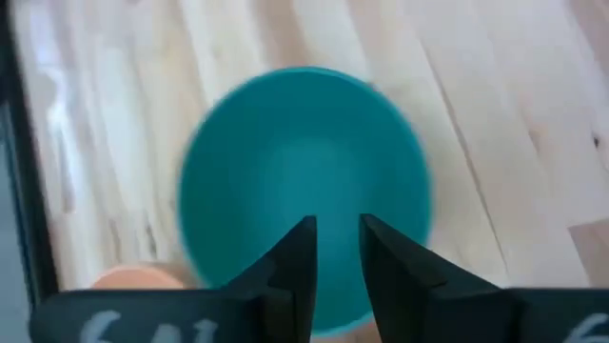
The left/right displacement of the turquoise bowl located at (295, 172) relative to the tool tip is 2 centimetres left.
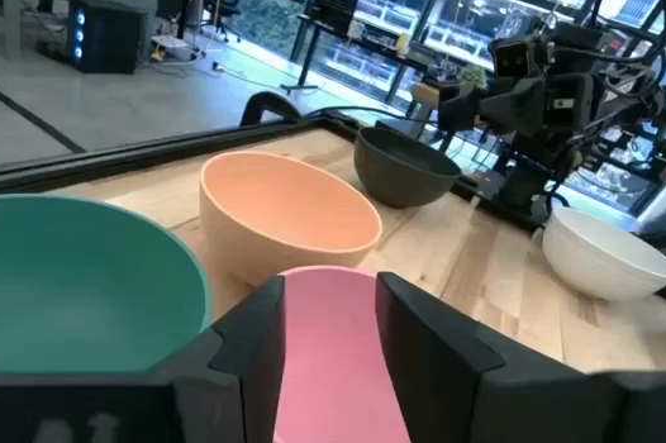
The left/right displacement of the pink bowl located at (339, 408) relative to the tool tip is 2 centimetres right.
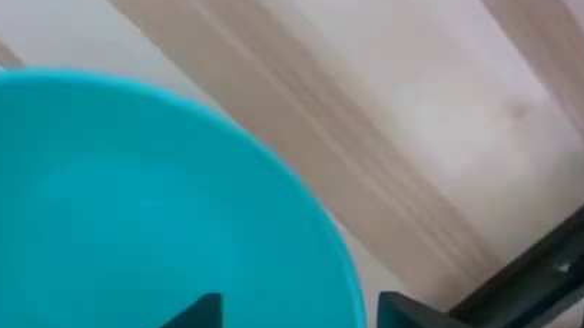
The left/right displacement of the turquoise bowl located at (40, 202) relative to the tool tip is 9 centimetres left.
